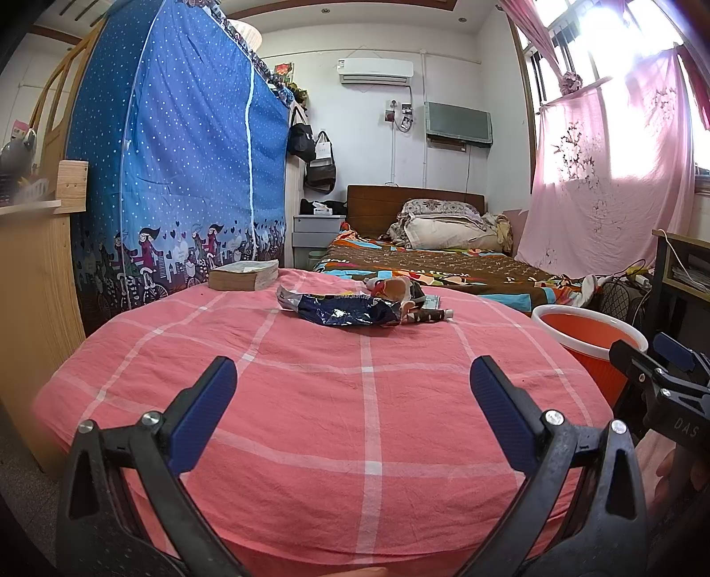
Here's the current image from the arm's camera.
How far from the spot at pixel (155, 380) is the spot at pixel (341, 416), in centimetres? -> That's roughly 14.3 cm.
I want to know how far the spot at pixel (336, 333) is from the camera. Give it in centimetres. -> Depth: 28.1 cm.
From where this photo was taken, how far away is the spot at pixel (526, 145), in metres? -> Estimated at 1.654 m.
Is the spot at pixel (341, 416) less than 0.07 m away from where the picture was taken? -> No
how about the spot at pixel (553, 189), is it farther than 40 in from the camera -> Yes
